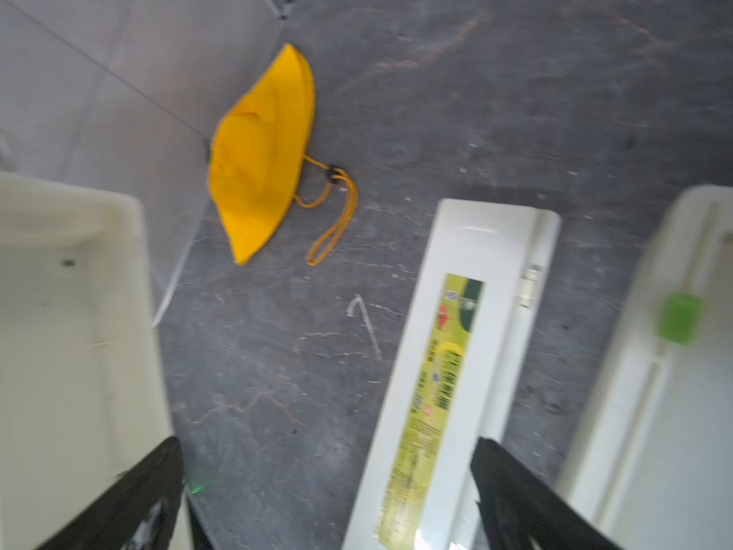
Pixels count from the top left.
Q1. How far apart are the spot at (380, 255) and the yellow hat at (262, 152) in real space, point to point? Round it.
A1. 23 centimeters.

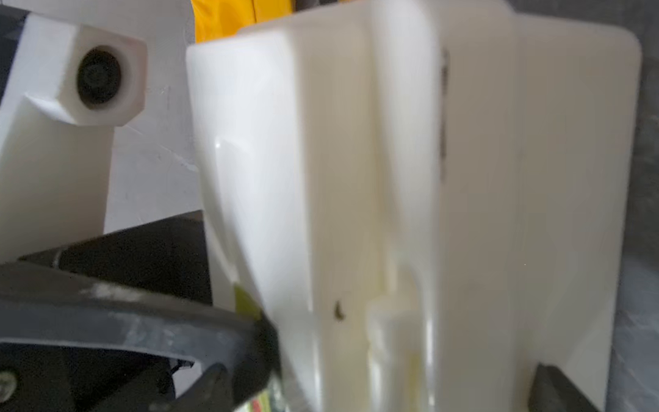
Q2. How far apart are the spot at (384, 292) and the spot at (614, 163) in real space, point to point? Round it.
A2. 6 centimeters.

